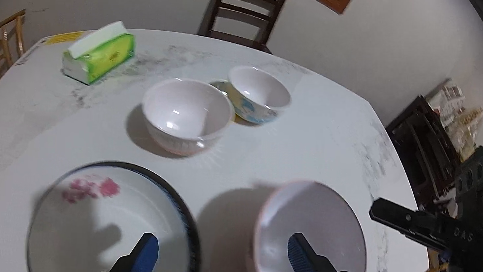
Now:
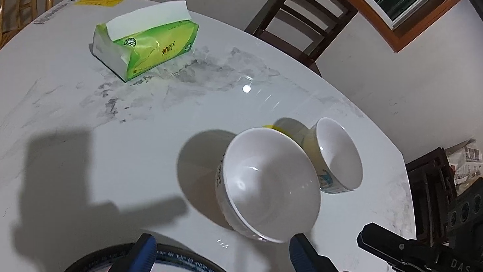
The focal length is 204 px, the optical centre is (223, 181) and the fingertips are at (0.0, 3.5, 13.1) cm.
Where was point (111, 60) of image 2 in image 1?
[76, 73]
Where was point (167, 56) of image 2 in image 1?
[115, 62]
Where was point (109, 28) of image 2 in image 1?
[70, 51]
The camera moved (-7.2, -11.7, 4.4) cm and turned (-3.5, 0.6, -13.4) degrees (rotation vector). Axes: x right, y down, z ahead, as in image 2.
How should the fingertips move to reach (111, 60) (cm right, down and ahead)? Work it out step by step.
In image 1: (76, 73)
Lens distortion: too large to triangulate
Estimated depth ≈ 21.2 cm
Right of the camera ≈ -15.5 cm
Down from the camera ≈ -16.6 cm
Offset = (right, down, depth) - fingertips = (-15.5, -16.6, 21.2) - (0.0, 3.5, 13.1) = (-15.5, -20.1, 8.1) cm
Between the fingers? no
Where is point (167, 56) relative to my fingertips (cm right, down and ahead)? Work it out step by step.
In image 1: (115, 62)
Lens distortion: too large to triangulate
Estimated depth ≈ 24.9 cm
Right of the camera ≈ -8.2 cm
Down from the camera ≈ -18.2 cm
Offset = (right, down, depth) - fingertips = (-8.2, -18.2, 24.9) - (0.0, 3.5, 13.1) = (-8.2, -21.7, 11.8) cm
Between the fingers? no
